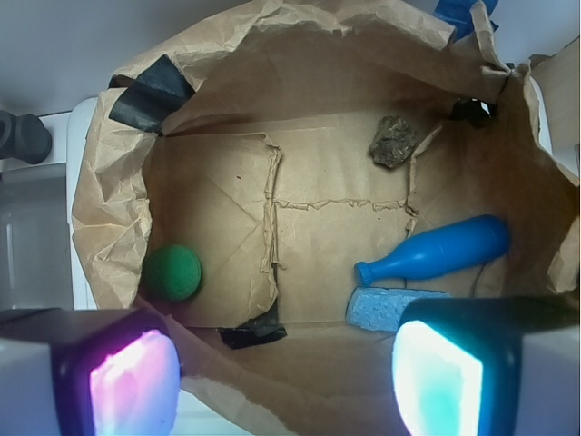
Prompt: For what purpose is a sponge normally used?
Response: A sponge is normally used for wiping and cleaning surfaces or dishes.

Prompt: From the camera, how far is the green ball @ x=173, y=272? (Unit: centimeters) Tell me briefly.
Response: It's 20.1cm away.

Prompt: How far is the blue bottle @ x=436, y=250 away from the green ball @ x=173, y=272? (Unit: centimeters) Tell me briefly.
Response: Roughly 17.9cm in a straight line.

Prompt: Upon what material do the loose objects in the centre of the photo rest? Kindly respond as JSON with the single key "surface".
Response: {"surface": "brown paper"}

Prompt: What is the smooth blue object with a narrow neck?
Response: A bottle

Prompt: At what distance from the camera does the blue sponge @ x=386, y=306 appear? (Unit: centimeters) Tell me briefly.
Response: 20.5cm from the camera.

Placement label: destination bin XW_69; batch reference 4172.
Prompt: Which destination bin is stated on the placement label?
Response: XW_69

